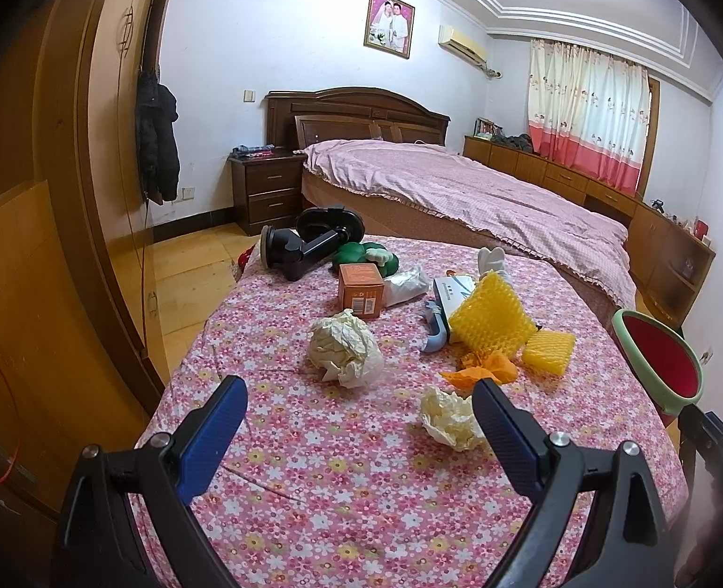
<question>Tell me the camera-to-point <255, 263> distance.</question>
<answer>41.2 cm</answer>
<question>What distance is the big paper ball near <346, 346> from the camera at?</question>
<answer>23.5 cm</answer>
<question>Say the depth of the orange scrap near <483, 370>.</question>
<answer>22.7 cm</answer>
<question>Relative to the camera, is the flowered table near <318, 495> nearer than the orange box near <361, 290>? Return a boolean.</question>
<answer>true</answer>
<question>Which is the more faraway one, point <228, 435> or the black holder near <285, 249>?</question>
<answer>the black holder near <285, 249></answer>
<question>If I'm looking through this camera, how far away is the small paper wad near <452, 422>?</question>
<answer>18.5 cm</answer>
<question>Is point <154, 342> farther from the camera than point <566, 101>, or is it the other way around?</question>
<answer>point <566, 101></answer>
